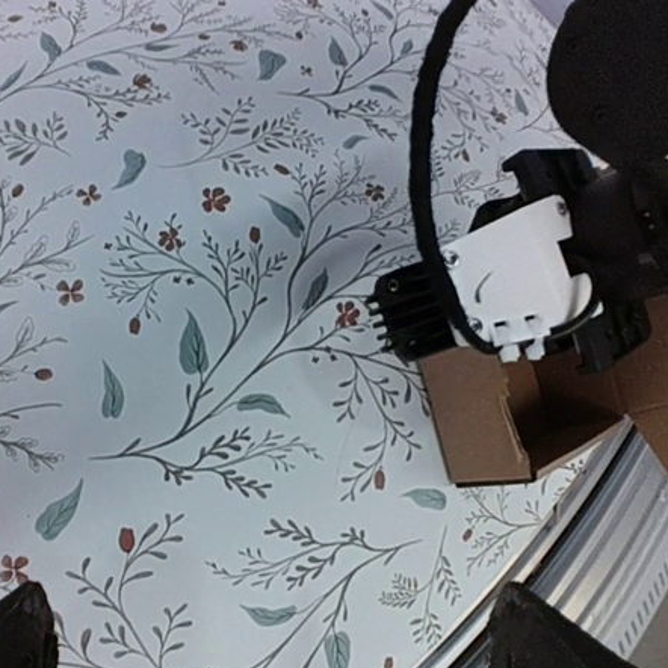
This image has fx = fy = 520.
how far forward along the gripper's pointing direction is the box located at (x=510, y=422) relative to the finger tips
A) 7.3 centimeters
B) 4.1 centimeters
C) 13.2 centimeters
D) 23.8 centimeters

C)

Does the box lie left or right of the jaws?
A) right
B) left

A)

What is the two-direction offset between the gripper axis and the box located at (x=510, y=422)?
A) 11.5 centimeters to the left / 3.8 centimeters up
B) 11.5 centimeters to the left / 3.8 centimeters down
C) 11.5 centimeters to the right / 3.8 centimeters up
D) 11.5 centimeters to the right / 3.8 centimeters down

D)

